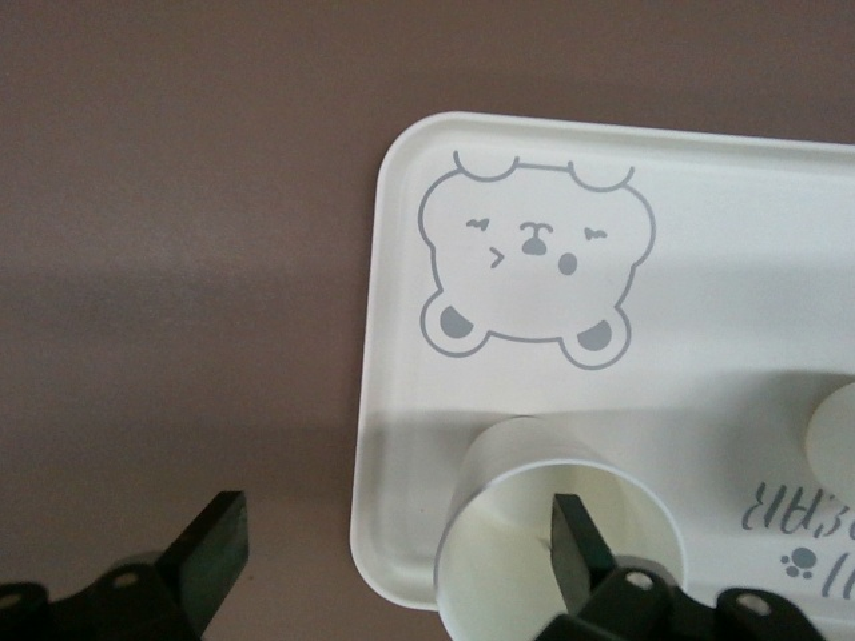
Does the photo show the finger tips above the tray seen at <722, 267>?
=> No.
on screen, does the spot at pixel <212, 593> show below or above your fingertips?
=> Below.
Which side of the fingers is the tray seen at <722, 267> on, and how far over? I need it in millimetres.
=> 138 millimeters right.
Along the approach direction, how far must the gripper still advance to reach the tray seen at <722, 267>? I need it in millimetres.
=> 70 millimeters.
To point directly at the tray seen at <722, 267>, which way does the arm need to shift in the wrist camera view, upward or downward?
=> Up.
